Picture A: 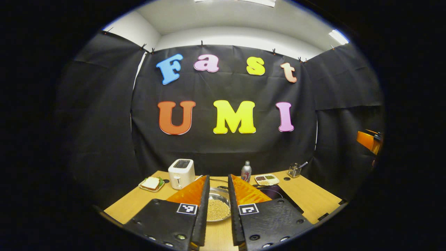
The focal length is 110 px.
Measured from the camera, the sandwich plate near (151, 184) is 469 mm away.
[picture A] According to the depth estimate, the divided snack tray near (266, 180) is 626 mm from the camera.
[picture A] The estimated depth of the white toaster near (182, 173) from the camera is 509 mm.
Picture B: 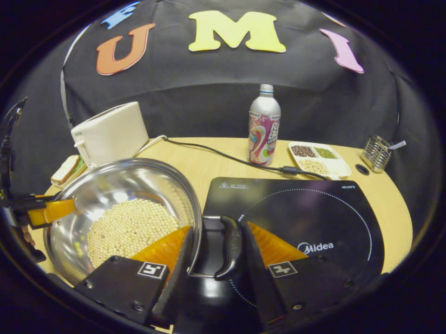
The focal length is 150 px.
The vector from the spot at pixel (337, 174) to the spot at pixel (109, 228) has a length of 478 mm.
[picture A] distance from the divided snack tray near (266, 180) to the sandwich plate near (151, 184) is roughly 726 mm
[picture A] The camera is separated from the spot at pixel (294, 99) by 872 mm.
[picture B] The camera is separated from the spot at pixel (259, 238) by 110 mm.
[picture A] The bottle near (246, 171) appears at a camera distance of 599 mm.
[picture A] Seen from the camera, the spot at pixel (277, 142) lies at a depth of 868 mm.
